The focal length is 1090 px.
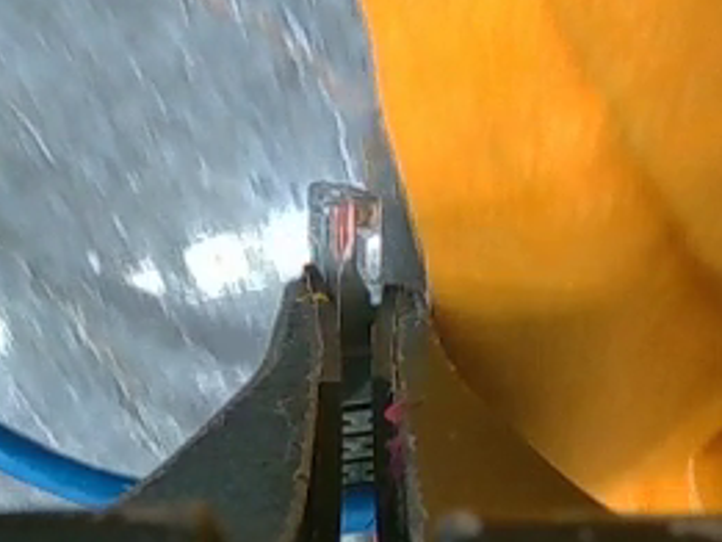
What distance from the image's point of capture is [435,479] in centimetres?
8.4

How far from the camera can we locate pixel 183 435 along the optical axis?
19.4cm

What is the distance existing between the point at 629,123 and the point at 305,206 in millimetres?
55

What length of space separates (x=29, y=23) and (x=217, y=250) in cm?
4.8

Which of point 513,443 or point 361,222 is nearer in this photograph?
point 513,443

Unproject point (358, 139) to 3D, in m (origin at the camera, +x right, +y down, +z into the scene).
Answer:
(0.000, -0.020, 0.165)

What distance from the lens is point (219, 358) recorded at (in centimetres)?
18.6

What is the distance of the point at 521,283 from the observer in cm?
14.7

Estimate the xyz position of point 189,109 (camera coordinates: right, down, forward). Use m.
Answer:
(-0.027, -0.026, 0.171)

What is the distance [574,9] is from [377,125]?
0.131 ft

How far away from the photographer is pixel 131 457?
0.653 ft

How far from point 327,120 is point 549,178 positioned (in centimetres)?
4.0

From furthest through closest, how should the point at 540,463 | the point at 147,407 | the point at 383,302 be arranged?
the point at 147,407 → the point at 383,302 → the point at 540,463

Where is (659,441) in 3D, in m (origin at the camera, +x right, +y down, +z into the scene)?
(0.041, 0.023, 0.152)

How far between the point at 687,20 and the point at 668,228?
0.090 ft

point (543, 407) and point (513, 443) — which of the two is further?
point (543, 407)

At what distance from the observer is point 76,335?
193 mm

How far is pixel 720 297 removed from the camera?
14.3 cm

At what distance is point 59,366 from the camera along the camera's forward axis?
0.196 metres

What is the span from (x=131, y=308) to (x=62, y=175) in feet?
0.084

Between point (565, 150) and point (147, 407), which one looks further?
point (147, 407)

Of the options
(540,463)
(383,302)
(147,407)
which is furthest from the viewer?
(147,407)

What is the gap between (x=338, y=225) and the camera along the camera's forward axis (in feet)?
0.501
